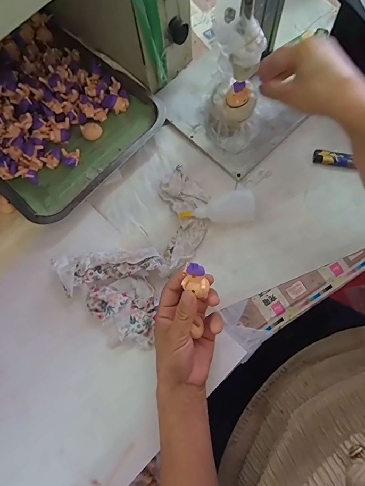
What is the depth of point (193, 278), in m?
0.319
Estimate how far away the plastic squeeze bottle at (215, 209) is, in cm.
42.3
